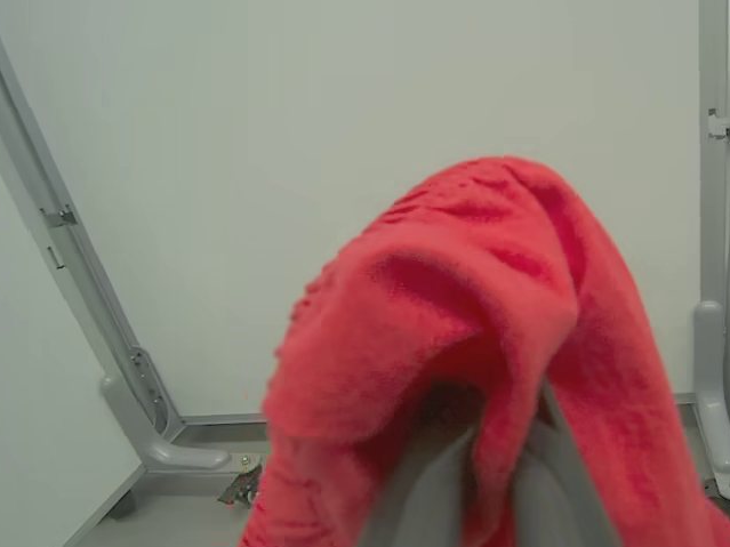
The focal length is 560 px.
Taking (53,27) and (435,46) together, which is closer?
(435,46)

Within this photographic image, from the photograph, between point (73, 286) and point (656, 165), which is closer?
point (656, 165)

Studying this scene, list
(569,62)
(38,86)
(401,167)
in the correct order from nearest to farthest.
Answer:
(569,62), (401,167), (38,86)

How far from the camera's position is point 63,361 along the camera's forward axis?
2.945 feet

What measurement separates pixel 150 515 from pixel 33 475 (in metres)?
0.239

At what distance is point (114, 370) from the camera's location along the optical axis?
0.970 metres

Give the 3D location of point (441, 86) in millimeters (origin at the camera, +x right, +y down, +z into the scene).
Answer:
(100, -242, 726)

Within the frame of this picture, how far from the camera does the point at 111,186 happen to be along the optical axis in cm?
95.2

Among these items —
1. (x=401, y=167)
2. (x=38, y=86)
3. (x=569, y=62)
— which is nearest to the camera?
(x=569, y=62)

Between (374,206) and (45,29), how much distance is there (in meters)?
0.526

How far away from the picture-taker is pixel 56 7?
0.853m

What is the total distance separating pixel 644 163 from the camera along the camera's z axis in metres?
0.676

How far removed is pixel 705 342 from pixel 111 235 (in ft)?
3.090

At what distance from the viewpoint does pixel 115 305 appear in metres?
1.036

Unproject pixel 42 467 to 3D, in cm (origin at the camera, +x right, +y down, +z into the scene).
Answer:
(-44.5, 27.3, 84.8)

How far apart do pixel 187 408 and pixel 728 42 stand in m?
1.051

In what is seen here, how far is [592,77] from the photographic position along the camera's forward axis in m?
0.660

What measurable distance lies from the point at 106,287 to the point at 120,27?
41.8 cm

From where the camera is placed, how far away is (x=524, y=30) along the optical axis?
66.6 cm

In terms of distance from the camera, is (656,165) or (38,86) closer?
(656,165)

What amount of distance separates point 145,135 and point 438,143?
439 mm

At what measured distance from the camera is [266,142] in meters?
0.838

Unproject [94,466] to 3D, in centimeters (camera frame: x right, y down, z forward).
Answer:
(-40.9, 29.8, 92.0)
